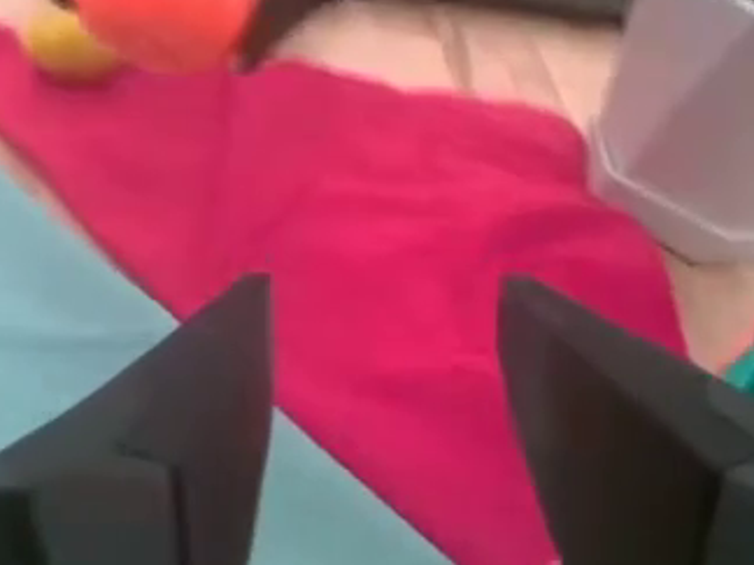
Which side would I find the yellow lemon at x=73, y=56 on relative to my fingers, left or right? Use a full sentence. In the photo, the yellow lemon at x=73, y=56 is found to the left of the gripper.
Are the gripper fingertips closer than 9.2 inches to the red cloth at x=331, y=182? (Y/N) N
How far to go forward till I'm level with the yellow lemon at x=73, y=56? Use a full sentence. The along-axis distance from the fingertips to the yellow lemon at x=73, y=56 works out to 13.1 inches.
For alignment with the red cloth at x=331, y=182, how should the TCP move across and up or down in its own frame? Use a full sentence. The sideways and vertical offset from the gripper's axis to the red cloth at x=331, y=182 is 0.2 inches right and 3.2 inches down.
